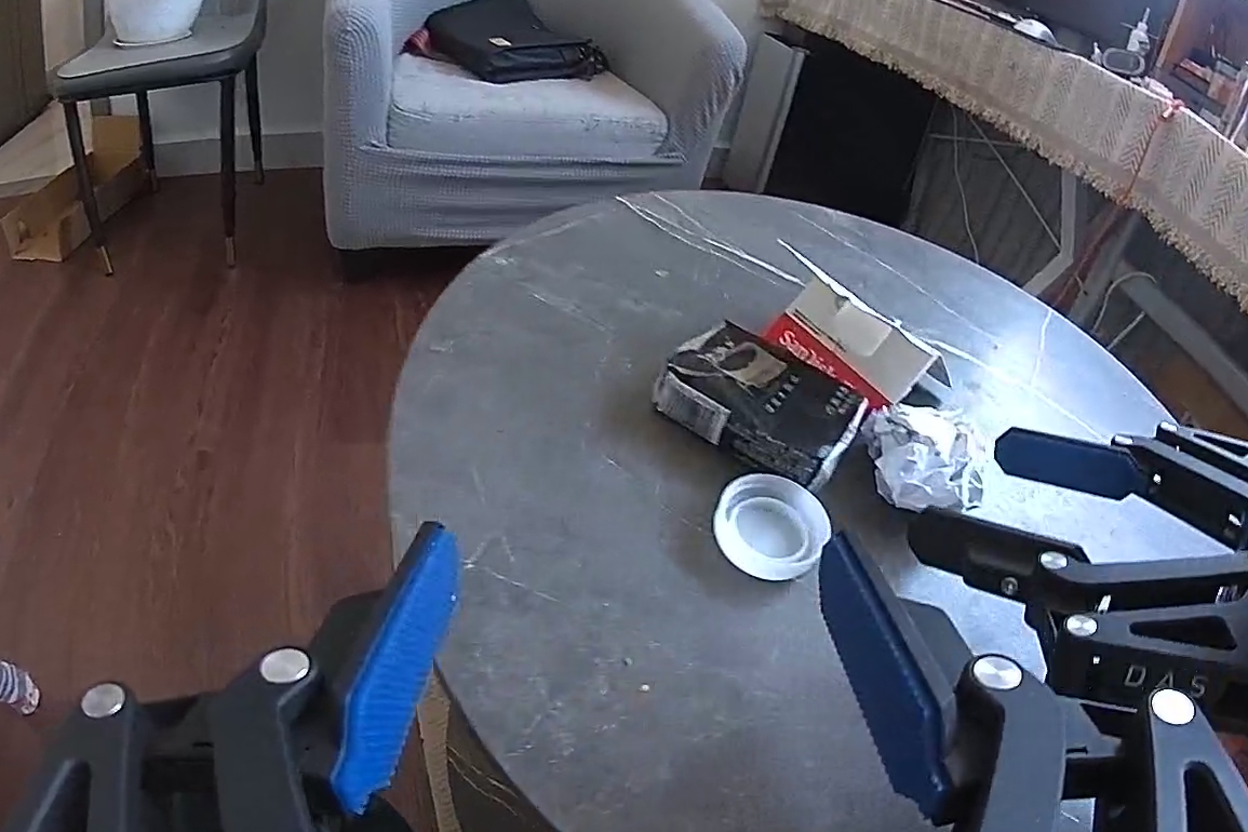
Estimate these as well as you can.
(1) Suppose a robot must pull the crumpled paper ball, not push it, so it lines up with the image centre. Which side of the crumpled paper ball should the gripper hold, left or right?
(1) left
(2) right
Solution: (1)
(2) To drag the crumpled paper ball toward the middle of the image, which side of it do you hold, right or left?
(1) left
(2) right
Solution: (1)
